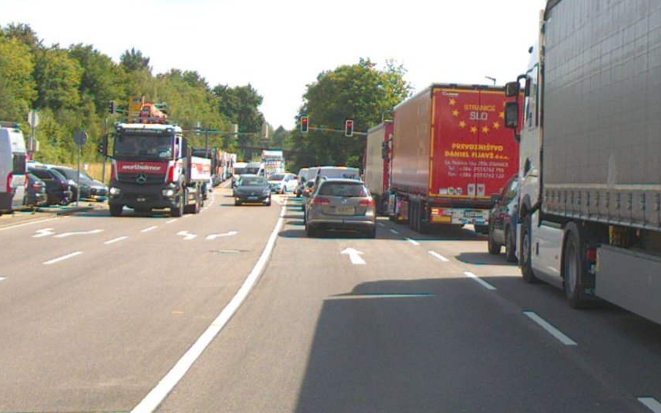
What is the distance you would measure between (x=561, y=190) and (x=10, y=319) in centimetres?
701

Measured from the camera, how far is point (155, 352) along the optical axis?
11.4 metres

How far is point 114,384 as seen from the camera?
31.3ft

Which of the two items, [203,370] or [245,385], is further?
[203,370]

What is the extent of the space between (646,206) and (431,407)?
3.86m

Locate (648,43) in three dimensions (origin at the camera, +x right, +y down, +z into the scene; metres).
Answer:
(3.00, -1.47, 11.67)

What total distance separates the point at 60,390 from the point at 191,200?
3920 cm

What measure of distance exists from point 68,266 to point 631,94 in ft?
40.2

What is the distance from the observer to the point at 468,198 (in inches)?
1315

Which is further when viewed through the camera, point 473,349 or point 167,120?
point 167,120

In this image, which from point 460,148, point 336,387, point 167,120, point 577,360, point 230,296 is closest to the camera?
point 336,387

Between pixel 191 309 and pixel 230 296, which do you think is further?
pixel 230 296

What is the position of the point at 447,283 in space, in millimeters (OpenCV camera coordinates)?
(1749, 1096, 18793)

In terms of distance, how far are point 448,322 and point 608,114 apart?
9.01ft

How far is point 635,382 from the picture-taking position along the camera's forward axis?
966 centimetres

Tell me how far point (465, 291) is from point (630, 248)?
4994mm

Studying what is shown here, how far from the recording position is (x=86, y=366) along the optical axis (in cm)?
1041

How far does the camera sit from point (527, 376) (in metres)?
9.92

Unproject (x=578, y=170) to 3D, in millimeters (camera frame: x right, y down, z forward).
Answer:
(2990, -412, 14997)

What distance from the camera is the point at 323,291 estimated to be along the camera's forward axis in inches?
683

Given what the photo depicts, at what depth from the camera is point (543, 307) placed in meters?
15.4

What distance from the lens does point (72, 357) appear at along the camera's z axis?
432 inches

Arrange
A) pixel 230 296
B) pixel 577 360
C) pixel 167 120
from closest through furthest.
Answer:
pixel 577 360 < pixel 230 296 < pixel 167 120
